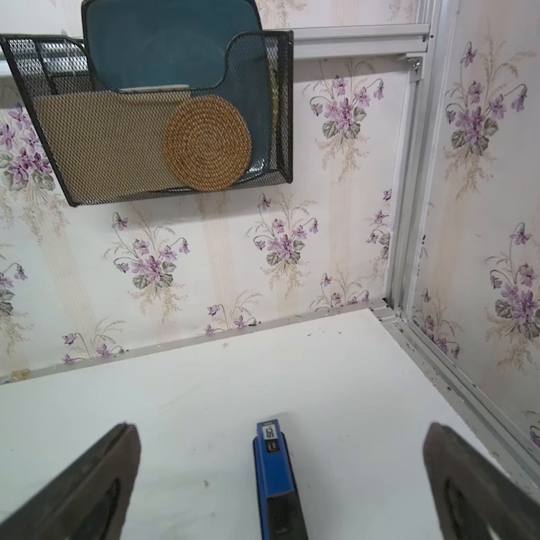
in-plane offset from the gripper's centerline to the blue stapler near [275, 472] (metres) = 0.002 left / 0.187 down
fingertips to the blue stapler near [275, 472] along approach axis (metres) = 0.104
